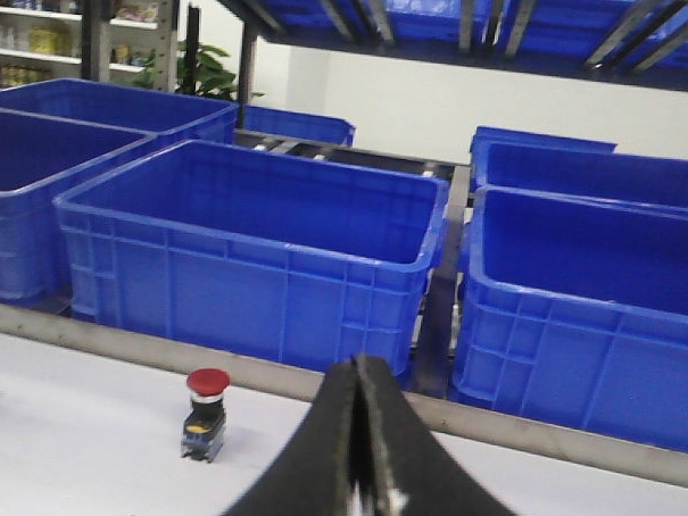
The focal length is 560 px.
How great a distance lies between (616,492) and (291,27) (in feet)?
7.639

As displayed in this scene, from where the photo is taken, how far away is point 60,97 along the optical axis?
127.6 centimetres

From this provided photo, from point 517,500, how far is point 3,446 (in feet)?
1.534

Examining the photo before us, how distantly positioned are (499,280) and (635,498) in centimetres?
37.5

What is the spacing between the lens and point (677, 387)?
1.781ft

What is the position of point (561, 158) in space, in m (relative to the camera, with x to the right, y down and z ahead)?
(0.416, -0.191, 1.073)

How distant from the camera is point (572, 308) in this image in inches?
21.04

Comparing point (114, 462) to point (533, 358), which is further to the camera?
point (533, 358)

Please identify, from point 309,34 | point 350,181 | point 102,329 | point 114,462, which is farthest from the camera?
point 309,34

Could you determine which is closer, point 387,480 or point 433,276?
point 387,480

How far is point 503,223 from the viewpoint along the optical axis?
82.8cm

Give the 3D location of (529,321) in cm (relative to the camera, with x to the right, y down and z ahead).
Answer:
(18.1, 6.2, 55.0)

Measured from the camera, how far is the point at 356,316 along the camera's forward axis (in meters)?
0.597

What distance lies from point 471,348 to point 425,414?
3.56 inches

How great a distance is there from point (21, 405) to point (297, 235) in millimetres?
460

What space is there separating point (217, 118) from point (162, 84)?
0.820 m

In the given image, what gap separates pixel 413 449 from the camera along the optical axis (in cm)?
8.0

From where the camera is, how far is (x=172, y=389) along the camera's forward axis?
0.627 m

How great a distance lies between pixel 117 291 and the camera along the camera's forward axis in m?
0.658

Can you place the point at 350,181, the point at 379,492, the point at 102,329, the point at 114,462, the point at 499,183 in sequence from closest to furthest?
the point at 379,492 → the point at 114,462 → the point at 102,329 → the point at 350,181 → the point at 499,183

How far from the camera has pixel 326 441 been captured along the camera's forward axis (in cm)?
8.2

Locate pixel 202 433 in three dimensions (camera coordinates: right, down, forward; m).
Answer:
(-0.126, 0.157, 0.505)

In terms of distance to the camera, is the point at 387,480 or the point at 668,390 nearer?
the point at 387,480
